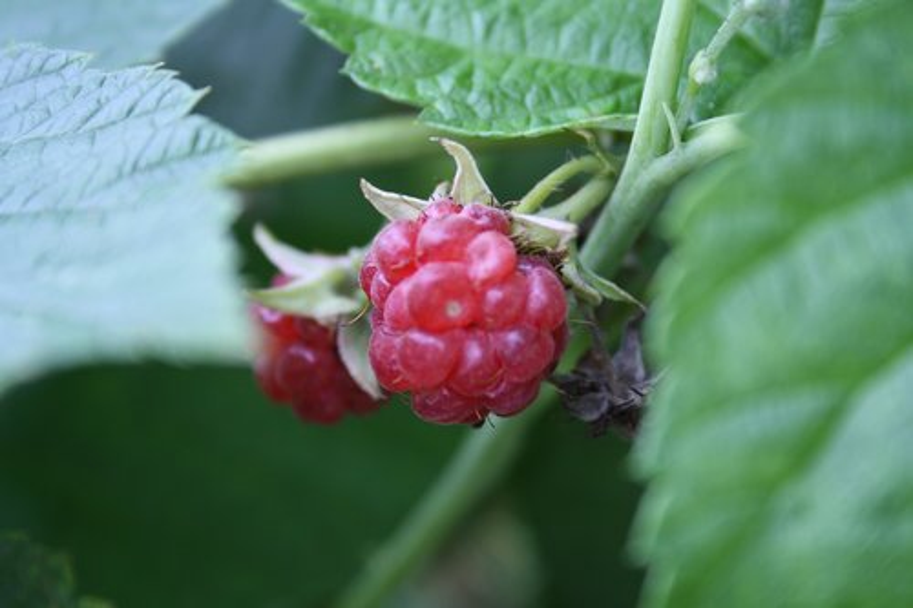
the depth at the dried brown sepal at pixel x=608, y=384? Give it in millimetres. 203 millimetres
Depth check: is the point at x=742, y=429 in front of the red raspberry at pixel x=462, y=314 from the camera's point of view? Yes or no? yes
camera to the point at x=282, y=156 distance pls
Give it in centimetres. 24.8 centimetres
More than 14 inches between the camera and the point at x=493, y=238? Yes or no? no
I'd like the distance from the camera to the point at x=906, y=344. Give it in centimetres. 16.4 centimetres
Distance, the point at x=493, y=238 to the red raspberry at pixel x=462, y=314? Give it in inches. 0.3 inches
